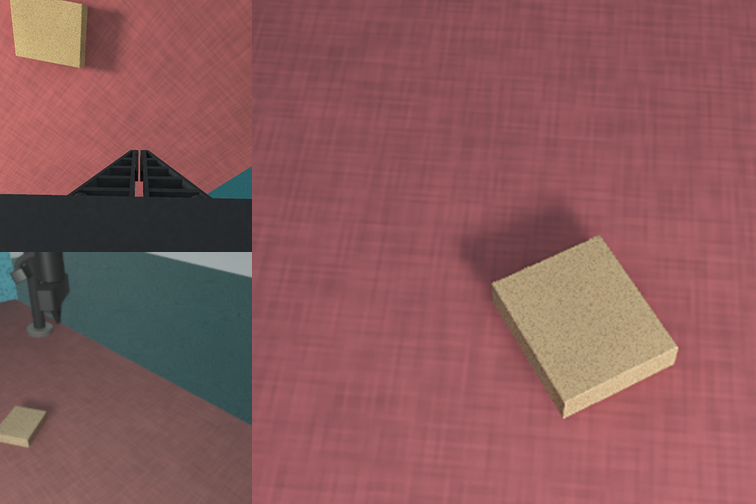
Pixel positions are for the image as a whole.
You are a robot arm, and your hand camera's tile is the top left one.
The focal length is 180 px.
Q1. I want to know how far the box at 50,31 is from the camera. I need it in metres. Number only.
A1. 0.244

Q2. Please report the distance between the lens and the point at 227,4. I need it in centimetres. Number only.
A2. 22.6

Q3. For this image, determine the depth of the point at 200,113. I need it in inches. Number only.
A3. 11.5

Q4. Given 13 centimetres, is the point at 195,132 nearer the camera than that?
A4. No

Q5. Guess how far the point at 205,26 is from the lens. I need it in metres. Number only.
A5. 0.240

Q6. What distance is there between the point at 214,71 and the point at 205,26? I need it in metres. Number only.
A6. 0.062

